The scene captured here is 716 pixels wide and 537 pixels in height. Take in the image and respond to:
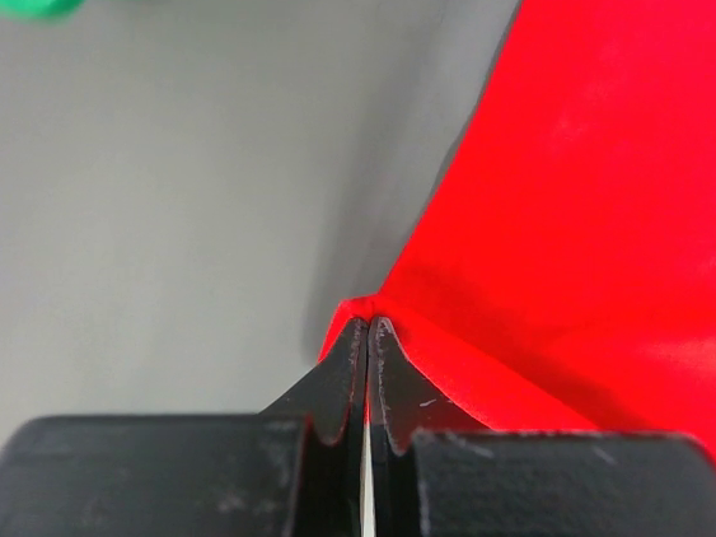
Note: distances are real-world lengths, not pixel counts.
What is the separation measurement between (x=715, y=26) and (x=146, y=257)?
9.38 inches

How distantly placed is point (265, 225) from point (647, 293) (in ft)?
0.52

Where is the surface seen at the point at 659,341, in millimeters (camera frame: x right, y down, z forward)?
(123, 30, 199)

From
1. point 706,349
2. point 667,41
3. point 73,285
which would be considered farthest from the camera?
point 73,285

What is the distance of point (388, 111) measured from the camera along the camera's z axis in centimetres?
19.1

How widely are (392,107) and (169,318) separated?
0.14 metres

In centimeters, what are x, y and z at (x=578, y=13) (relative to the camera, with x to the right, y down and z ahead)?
(7.7, -8.9, 17.0)

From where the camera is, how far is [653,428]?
211 mm

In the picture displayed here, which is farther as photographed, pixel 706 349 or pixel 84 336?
pixel 84 336

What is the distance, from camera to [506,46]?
0.18 metres

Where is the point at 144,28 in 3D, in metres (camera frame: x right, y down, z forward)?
(-0.084, -0.094, 0.194)

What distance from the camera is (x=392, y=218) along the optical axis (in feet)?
0.67

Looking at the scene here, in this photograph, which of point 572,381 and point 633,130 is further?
point 572,381

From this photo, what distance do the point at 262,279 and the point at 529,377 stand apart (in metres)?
0.12

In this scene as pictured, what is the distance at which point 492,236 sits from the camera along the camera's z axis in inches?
7.78

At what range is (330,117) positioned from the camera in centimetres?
19.5

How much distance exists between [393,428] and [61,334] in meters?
0.23

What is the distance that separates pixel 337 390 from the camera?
0.09 metres

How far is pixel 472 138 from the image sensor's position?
0.618 ft

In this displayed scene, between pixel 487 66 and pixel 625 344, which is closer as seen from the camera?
pixel 487 66

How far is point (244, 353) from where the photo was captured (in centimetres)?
23.5

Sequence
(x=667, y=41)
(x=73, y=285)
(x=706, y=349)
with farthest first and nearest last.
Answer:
(x=73, y=285)
(x=706, y=349)
(x=667, y=41)

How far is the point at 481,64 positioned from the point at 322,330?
12.8 cm
